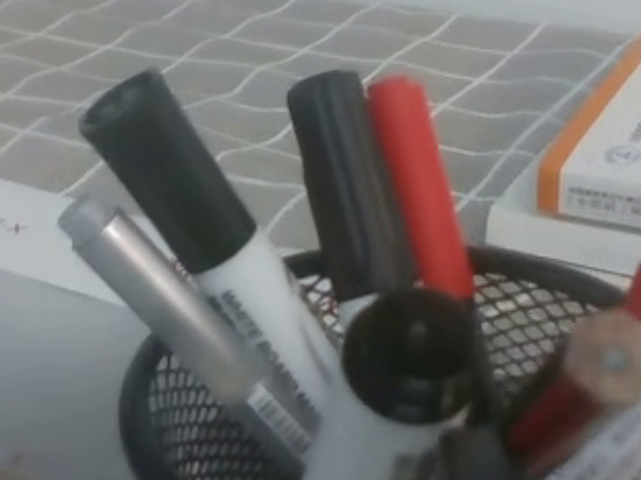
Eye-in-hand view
Input: Note to self: check how much farther the spot at [224, 19] is from the camera than the spot at [71, 154]. Tell me briefly.
Output: By about 16.8 cm.
